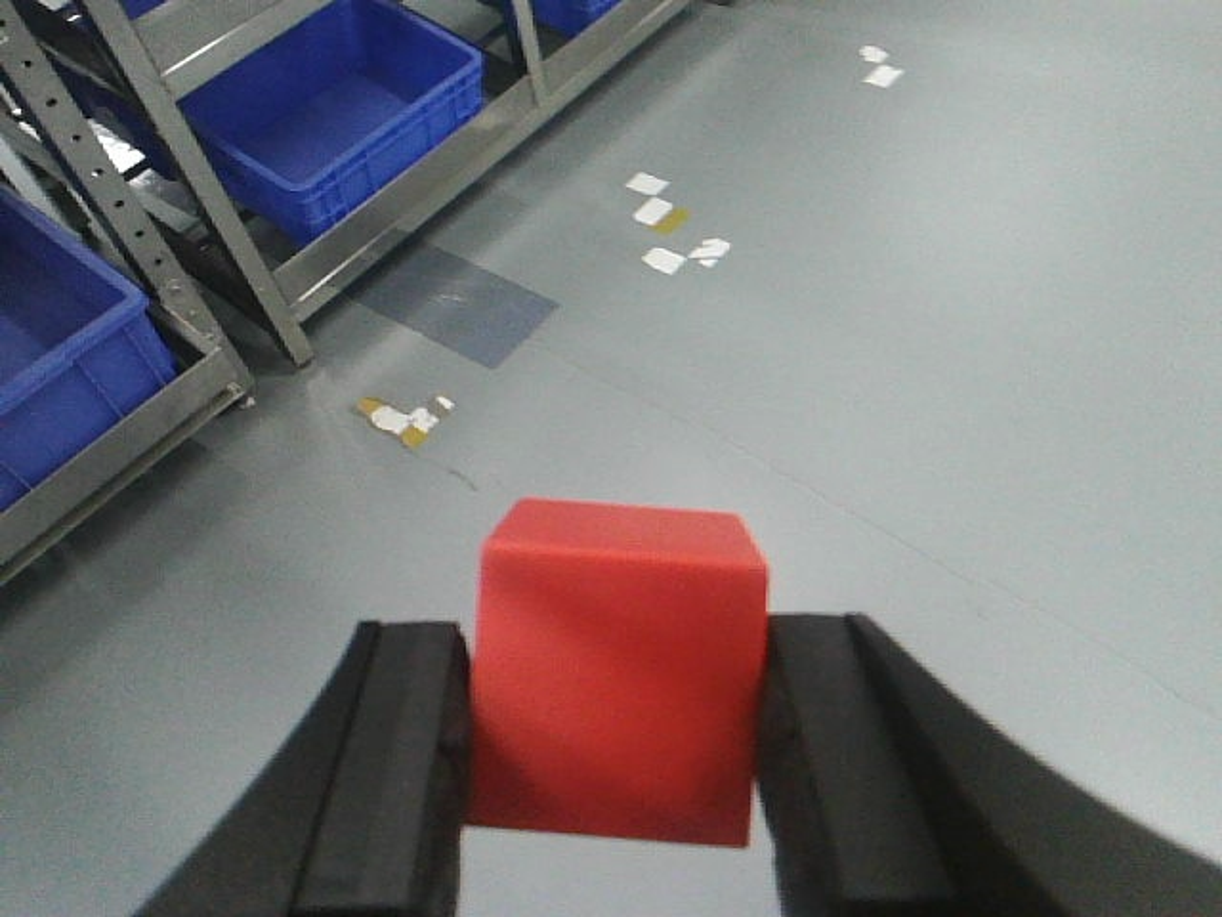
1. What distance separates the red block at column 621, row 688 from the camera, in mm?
That's 102 millimetres.
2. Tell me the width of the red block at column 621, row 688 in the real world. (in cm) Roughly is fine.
Around 3 centimetres, I'd say.
